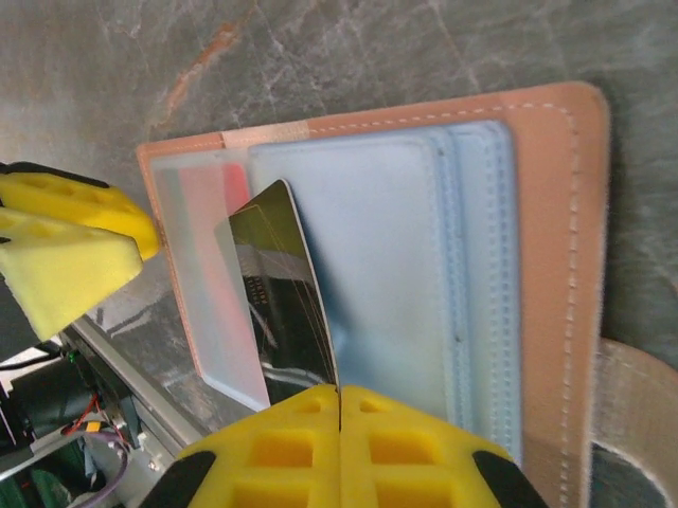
Q1. Estimate the camera's range to pixel (x=355, y=171). I need it in cm. Format: JSON
A1. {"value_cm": 8.4}

Q2. Depth of pixel (x=367, y=449) from the viewer? I need it in cm. Format: JSON
A2. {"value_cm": 6.4}

Q3. Which has more distance from the camera: pixel (x=528, y=150) or pixel (x=293, y=32)? Format: JSON
A3. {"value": "pixel (x=293, y=32)"}

Q4. At what distance from the camera does pixel (x=482, y=235) appear? I need it in cm. Format: JSON
A4. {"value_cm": 7.1}

Q5. distance from camera to pixel (x=357, y=170)? I need it in cm. Format: JSON
A5. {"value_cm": 8.3}

Q6. Tell me the distance from the camera to pixel (x=440, y=214). I need it in cm. Format: JSON
A6. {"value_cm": 7.3}

